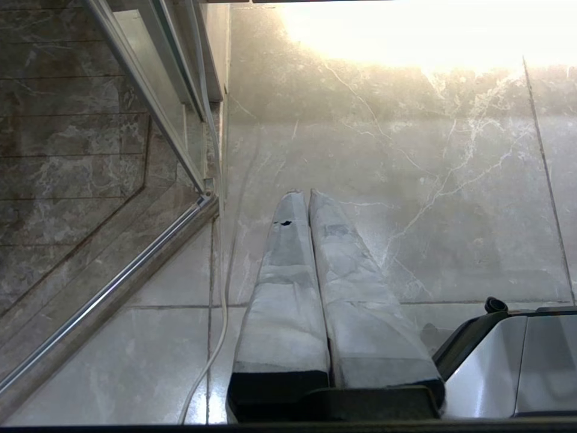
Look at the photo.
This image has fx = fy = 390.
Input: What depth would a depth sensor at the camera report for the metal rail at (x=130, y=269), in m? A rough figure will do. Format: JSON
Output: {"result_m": 0.56}
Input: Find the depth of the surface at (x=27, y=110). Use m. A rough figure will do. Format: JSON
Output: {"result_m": 0.64}
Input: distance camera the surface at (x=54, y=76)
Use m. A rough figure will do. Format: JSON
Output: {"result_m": 0.66}
